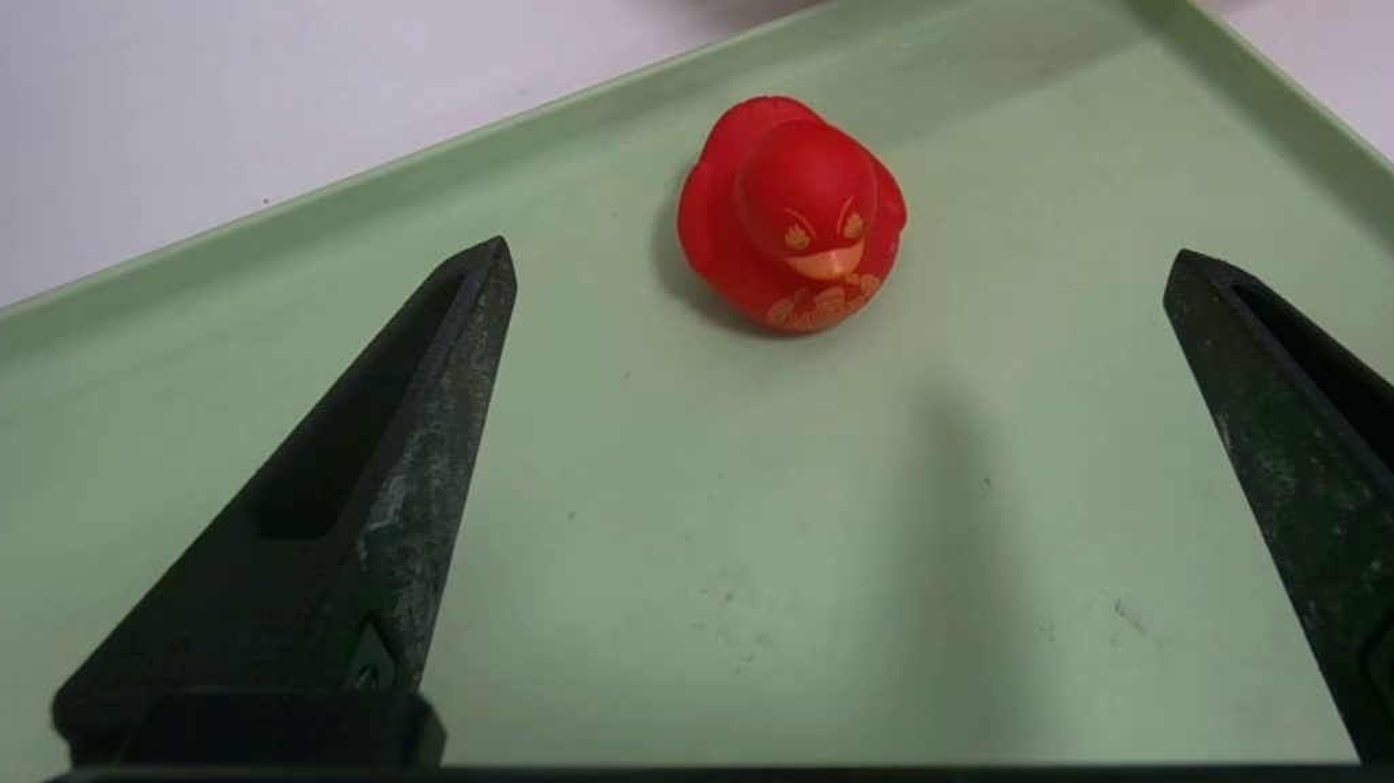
Could you work out the distance between the green tray @ (860, 543) and the red rubber duck @ (793, 203) (inches)?

2.5

Is the red rubber duck @ (793, 203) small enough across to fit a 1 in opening? Write 1 for yes and 0 for no.

0

Find the distance between the red rubber duck @ (793, 203) and the camera. Measure in inches.

6.2

What depth would a depth sensor at the camera report for the green tray @ (860, 543) (inches)?

6.3

